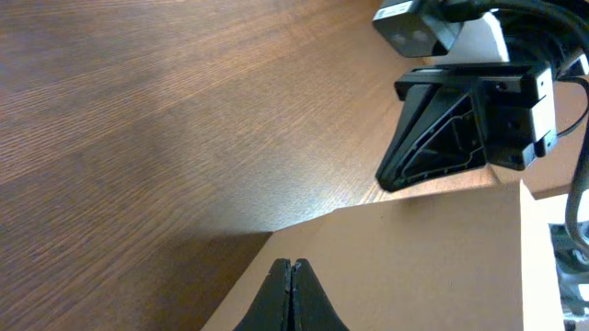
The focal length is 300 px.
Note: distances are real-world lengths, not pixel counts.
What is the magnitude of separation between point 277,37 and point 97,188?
33.7 cm

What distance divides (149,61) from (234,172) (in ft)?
0.49

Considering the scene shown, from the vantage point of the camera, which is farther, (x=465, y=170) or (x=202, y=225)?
(x=202, y=225)

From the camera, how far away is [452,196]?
0.19 m

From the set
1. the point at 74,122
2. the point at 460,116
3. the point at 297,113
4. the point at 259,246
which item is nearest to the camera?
the point at 460,116

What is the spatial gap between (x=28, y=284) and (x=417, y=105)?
296mm

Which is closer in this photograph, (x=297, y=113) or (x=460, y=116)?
(x=460, y=116)

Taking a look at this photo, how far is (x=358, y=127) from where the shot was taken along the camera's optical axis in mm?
510

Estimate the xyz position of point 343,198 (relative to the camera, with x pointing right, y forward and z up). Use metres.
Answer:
(0.069, 0.425, -0.045)

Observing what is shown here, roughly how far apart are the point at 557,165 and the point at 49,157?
98.0cm

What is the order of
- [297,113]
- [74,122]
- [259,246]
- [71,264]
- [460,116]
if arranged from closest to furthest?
[460,116], [71,264], [74,122], [259,246], [297,113]

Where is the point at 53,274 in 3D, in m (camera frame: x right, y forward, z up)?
(-0.172, 0.211, -0.077)

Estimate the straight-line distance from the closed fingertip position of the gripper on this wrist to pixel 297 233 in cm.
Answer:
19.2

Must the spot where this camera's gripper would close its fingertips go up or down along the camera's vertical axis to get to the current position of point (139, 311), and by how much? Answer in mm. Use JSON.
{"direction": "down", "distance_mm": 81}

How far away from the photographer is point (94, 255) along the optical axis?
22.9 cm

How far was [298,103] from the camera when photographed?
0.44 m

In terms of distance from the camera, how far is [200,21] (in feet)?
1.24

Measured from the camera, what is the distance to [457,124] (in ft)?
0.66

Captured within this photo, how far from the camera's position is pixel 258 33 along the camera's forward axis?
17.18 inches

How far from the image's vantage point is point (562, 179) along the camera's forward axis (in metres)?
0.74

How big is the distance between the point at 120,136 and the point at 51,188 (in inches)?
2.66

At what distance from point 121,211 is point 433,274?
0.24m

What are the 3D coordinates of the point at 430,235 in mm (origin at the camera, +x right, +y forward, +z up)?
(77, 169, -40)

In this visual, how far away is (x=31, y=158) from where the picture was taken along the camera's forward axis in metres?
0.23

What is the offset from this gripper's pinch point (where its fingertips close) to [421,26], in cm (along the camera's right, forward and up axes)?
(7.9, 8.8, 12.0)

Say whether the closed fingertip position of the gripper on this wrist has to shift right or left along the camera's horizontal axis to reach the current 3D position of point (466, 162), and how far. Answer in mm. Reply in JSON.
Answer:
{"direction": "right", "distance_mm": 120}

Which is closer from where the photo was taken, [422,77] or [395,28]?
[395,28]
